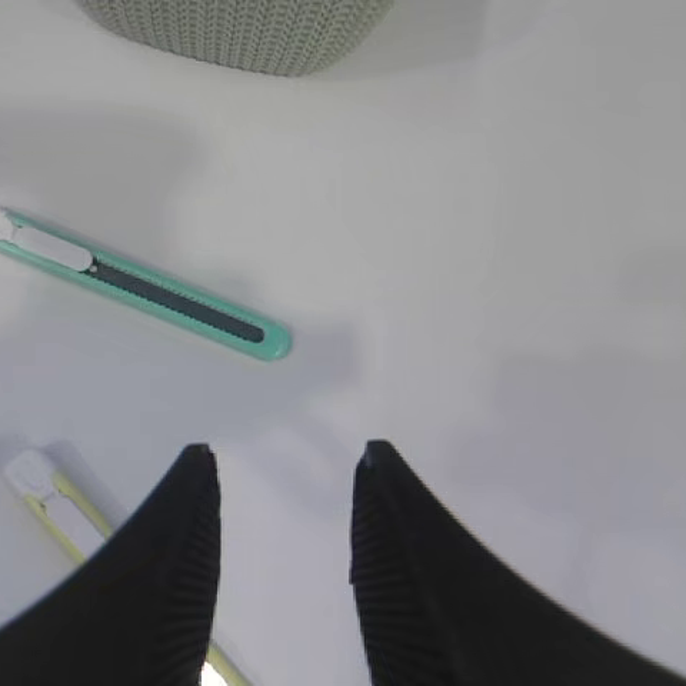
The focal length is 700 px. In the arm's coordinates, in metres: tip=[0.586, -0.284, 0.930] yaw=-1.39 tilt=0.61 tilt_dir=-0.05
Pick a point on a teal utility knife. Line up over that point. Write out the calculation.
Teal utility knife: at (12, 235)
Going straight down, the gripper lands at: (216, 446)
Gap right in the picture ≈ -0.075 m
Gap up in the picture ≈ 0.079 m
Picture right, in the arm's axes = (cos(yaw), sin(yaw)) = (cos(-1.39), sin(-1.39)) = (0.180, -0.984)
Picture up, in the arm's axes = (-sin(yaw), cos(yaw)) = (0.984, 0.180)
Move = gap right * picture right + gap up * picture up = -0.075 * (0.180, -0.984) + 0.079 * (0.984, 0.180) = (0.064, 0.088) m
Goal = tip + move = (0.586, -0.284) + (0.064, 0.088) = (0.650, -0.196) m
Length of the move = sqrt(0.064^2 + 0.088^2) = 0.109 m
Lined up to begin with (within 0.02 m)? 0.109 >= 0.02, so no
